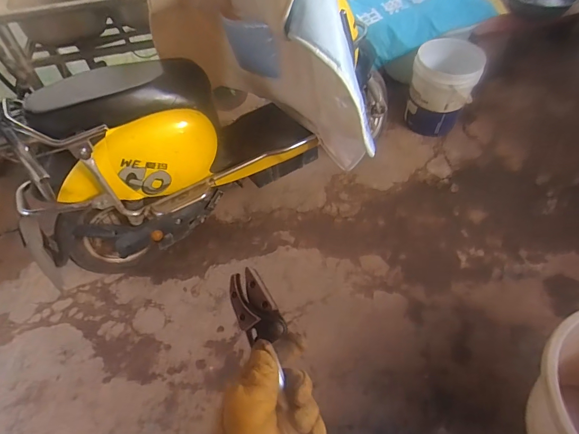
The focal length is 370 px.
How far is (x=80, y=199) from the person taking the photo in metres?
1.11

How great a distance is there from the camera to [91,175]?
109.0cm

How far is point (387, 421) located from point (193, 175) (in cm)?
98.1

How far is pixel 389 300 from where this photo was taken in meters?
1.36

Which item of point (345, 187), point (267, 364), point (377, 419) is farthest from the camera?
point (345, 187)

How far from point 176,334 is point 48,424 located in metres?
0.47

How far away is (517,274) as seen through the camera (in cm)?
136.5

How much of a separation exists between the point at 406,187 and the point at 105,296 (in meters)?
1.30

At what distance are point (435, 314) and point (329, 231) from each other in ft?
1.67

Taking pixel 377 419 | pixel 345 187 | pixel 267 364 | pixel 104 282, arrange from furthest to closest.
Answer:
1. pixel 345 187
2. pixel 104 282
3. pixel 377 419
4. pixel 267 364

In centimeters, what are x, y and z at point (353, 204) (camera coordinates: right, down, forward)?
(27.0, -5.5, 158.8)

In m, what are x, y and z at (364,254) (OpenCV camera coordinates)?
(0.296, 0.149, 1.470)

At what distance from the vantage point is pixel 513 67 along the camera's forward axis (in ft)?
5.84

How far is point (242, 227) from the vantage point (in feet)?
5.18

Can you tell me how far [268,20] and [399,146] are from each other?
890mm

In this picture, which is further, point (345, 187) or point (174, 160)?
point (345, 187)

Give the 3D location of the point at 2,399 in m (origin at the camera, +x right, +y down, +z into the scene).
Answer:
(-0.962, 0.611, 1.249)

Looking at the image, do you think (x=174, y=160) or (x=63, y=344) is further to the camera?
(x=63, y=344)

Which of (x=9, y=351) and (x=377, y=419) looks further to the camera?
(x=9, y=351)

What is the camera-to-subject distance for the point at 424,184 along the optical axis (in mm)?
1624

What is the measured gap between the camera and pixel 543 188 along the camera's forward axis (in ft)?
4.90

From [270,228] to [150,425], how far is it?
80.1 centimetres

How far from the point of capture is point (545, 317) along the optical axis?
125.8 cm
